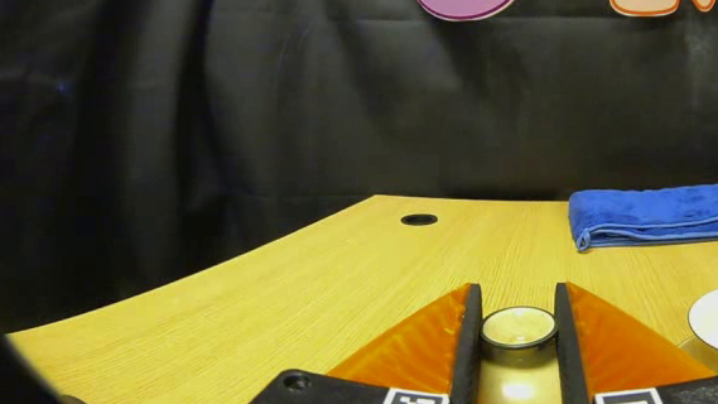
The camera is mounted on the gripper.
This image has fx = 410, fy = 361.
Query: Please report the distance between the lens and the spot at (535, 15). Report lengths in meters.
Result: Depth: 0.512 meters.
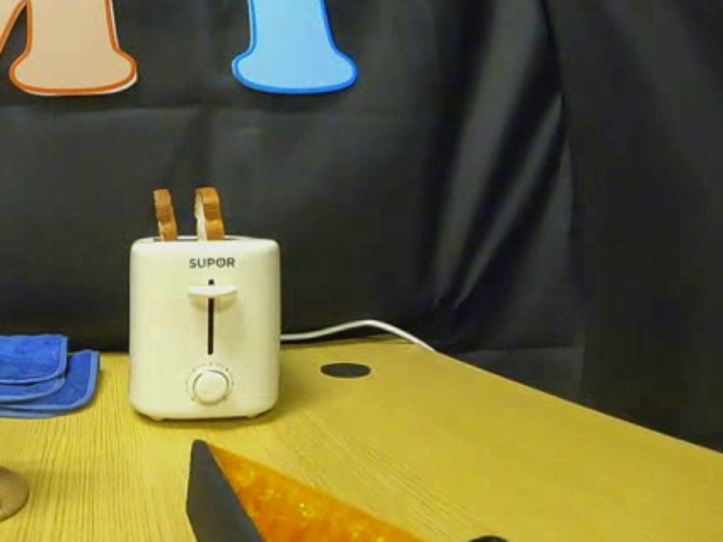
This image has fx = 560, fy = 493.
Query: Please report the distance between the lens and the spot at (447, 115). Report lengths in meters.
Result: Depth: 0.665 meters.
